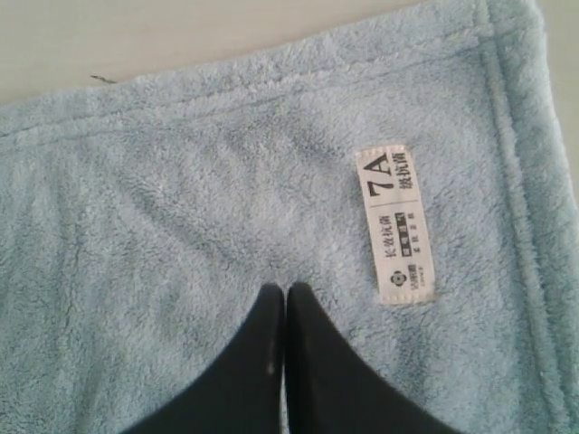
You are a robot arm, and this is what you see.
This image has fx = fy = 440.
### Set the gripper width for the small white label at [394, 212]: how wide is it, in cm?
2.0 cm, roughly.

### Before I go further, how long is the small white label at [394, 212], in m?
Best guess, 0.059 m.

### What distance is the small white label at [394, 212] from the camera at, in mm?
The camera is 167 mm from the small white label at [394, 212].

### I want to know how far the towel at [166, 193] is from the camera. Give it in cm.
Somewhere near 18.6 cm.

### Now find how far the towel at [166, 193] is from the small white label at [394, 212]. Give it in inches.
~3.7 in

